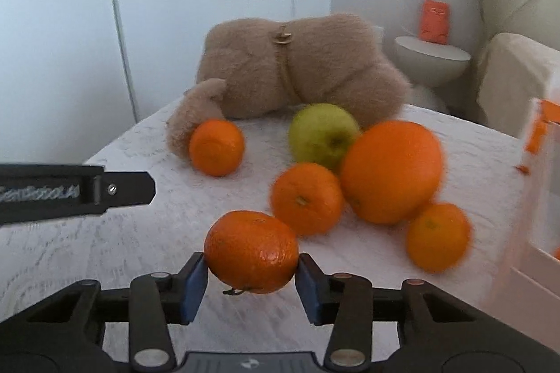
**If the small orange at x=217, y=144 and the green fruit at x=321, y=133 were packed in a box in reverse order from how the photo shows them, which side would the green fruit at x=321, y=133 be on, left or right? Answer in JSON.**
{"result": "left"}

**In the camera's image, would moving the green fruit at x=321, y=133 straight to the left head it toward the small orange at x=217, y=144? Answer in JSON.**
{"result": "yes"}

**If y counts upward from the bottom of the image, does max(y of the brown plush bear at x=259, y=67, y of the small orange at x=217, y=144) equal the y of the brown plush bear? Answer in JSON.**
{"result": "yes"}

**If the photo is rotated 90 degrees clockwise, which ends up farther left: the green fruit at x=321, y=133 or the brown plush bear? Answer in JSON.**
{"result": "the green fruit"}

